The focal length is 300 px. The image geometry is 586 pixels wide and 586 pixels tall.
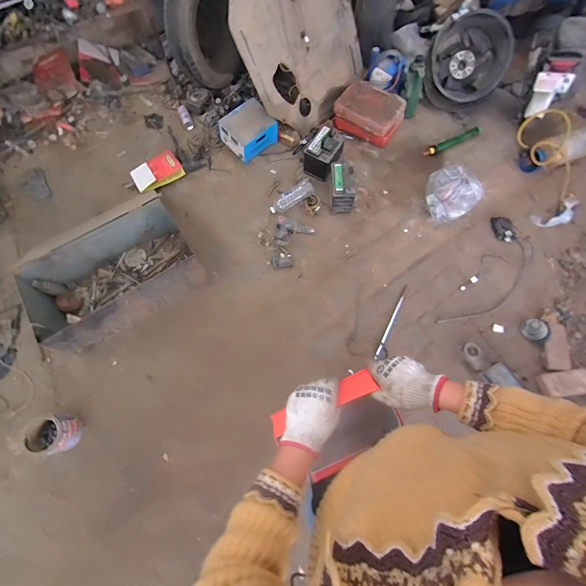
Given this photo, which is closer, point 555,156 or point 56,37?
point 56,37

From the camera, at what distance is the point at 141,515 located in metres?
1.262

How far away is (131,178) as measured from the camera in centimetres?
180.2

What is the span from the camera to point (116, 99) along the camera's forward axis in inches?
77.90

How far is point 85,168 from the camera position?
1.841m

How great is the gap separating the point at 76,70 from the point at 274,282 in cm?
204.5

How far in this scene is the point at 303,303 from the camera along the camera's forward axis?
5.373ft

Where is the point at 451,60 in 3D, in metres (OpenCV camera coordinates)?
(0.929, -1.360, 1.741)

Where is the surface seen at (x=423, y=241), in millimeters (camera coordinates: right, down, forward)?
(741, -292, 1692)

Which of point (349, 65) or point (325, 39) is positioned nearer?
point (325, 39)

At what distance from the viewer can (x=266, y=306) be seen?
1.631m

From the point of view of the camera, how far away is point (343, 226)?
173.0 centimetres

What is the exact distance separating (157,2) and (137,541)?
2892 millimetres

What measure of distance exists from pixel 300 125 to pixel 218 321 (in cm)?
128.5

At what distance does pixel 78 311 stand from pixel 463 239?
6.988 feet

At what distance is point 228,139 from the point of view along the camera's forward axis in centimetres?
176.4

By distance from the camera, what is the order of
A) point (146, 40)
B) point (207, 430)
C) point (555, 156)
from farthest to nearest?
point (146, 40)
point (555, 156)
point (207, 430)

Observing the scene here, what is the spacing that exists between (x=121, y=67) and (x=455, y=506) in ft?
9.289

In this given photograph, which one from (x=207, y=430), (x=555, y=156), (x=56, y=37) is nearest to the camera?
(x=207, y=430)

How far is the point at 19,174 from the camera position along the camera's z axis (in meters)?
1.846

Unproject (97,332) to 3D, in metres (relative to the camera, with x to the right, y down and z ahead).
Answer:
(-0.923, 0.188, 1.405)

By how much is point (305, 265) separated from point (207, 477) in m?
1.122

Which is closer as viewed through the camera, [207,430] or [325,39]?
[207,430]
